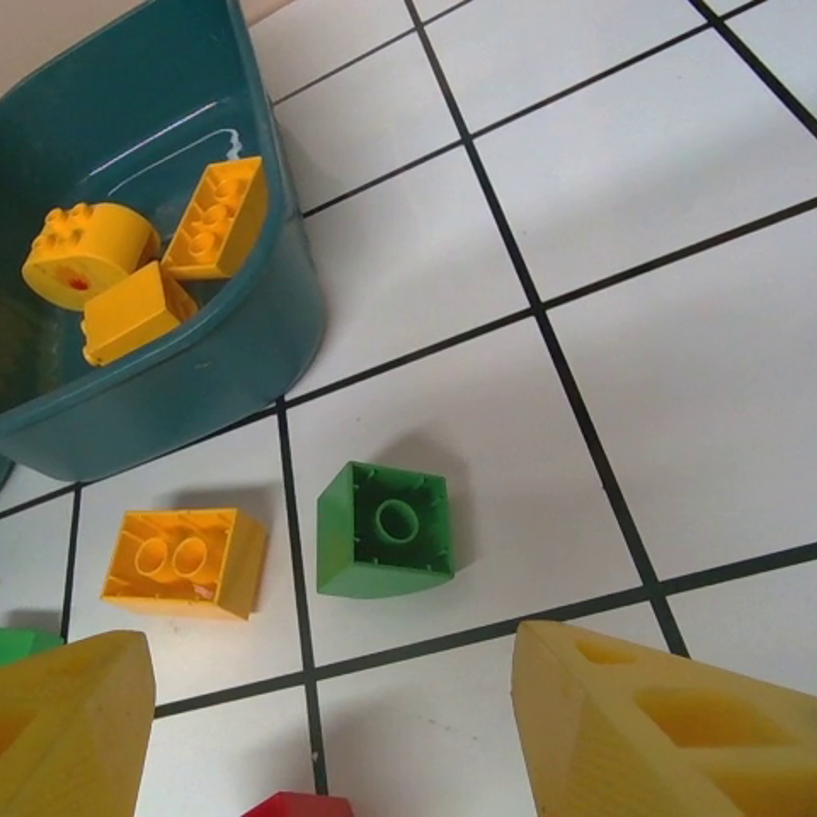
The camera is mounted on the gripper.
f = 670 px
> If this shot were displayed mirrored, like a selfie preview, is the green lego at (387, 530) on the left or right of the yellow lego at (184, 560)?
left
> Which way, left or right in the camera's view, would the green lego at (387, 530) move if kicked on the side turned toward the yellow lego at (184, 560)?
right
